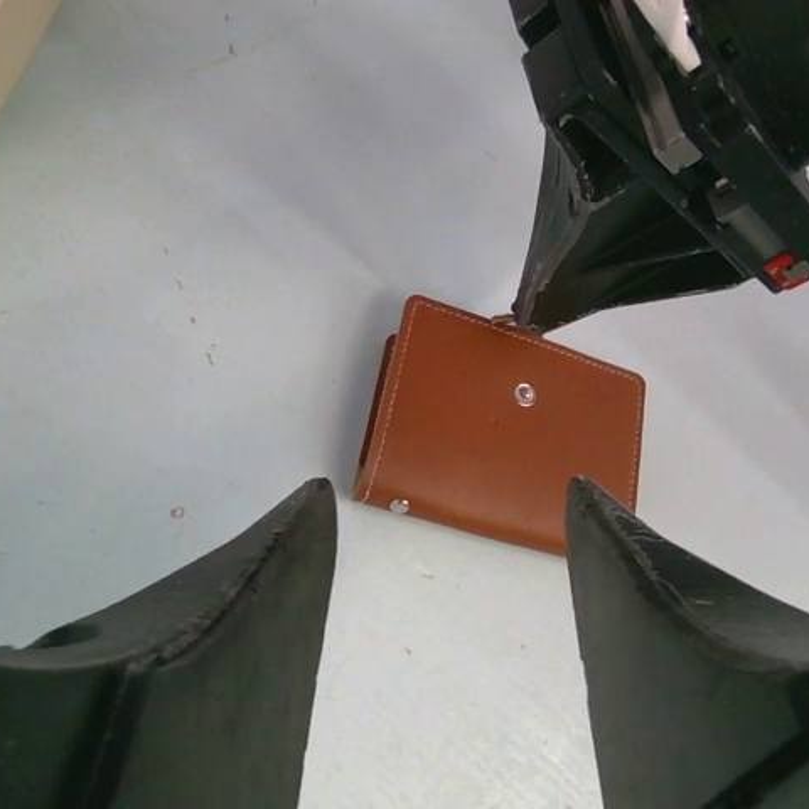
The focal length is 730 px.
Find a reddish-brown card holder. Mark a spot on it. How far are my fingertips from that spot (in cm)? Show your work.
Where the fingertips would meet: at (449, 493), depth ≈ 14.9 cm
Reddish-brown card holder: at (504, 417), depth ≈ 26.9 cm
Forward = object depth - fingertip depth = 26.9 - 14.9 = 12.0 cm
Right of the fingertips ≈ 1.9 cm
Down from the fingertips ≈ -1.4 cm
Distance = sqrt(forward^2 + right^2 + down^2) = sqrt(12.0^2 + 1.9^2 + (-1.4)^2) = 12.2 cm
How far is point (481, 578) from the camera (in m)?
0.26
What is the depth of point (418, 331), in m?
0.27
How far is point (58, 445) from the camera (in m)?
0.22
